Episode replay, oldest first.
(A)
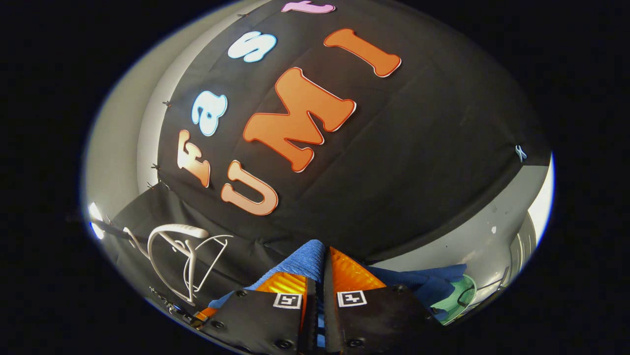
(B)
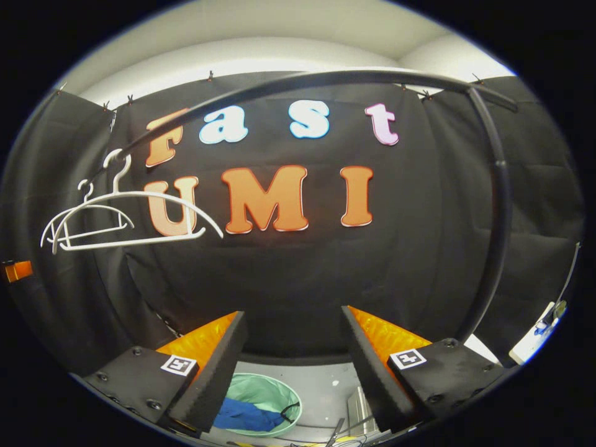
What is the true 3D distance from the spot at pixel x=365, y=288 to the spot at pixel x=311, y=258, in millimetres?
397 mm

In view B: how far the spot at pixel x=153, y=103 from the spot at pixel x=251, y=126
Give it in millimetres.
628 mm

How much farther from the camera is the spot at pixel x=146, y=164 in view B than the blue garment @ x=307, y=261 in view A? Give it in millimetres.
646 mm

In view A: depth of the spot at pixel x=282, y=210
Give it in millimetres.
776 mm

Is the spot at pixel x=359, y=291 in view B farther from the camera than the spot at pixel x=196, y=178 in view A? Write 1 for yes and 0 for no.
1

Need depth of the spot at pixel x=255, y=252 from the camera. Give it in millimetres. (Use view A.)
900 mm

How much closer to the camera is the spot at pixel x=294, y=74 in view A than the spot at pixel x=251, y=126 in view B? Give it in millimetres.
348 mm

